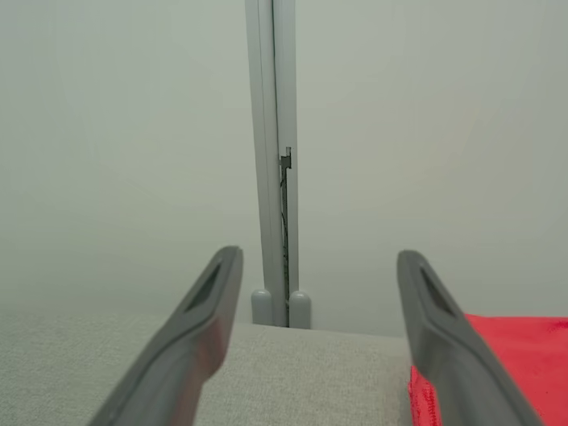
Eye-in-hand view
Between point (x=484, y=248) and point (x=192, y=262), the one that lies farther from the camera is point (x=192, y=262).
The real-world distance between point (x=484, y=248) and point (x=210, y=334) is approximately 63 cm.
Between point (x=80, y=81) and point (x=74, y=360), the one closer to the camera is point (x=74, y=360).
